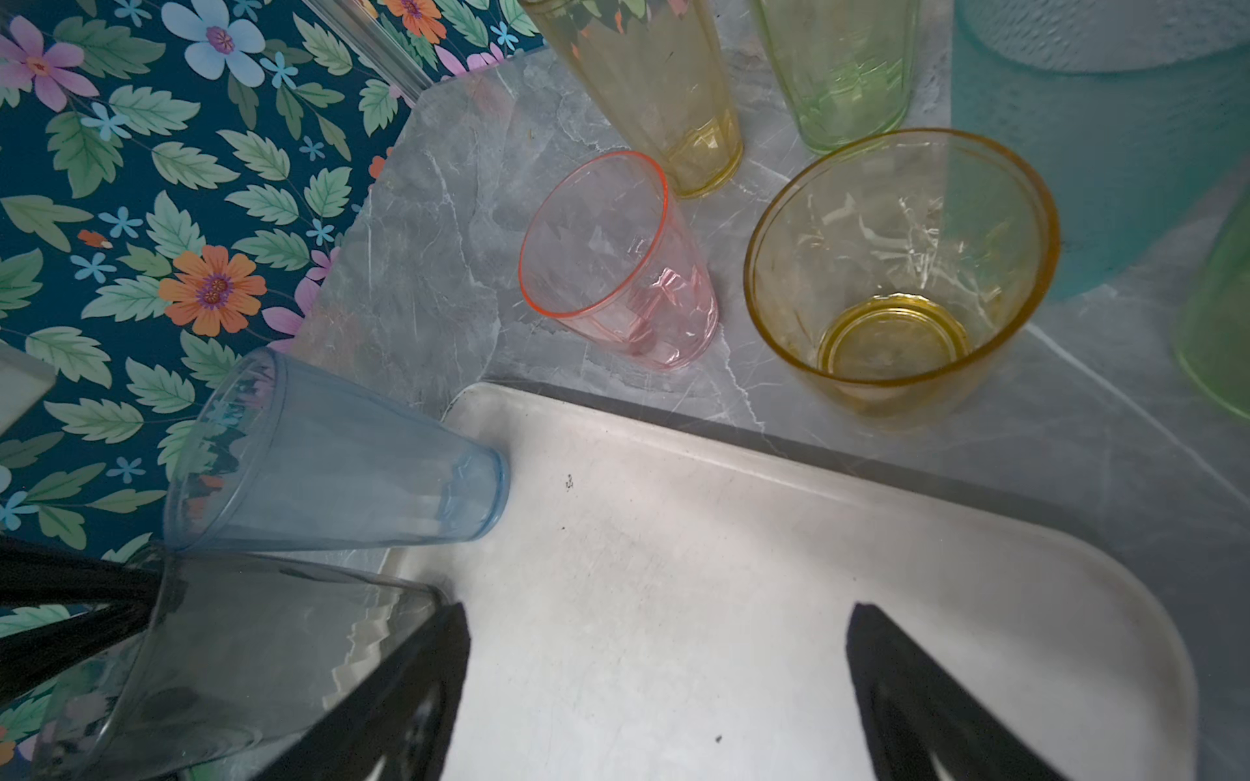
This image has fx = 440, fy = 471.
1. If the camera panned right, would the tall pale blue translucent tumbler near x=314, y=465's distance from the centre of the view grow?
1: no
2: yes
2: yes
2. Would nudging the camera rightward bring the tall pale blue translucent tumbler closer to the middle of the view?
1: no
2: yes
1: no
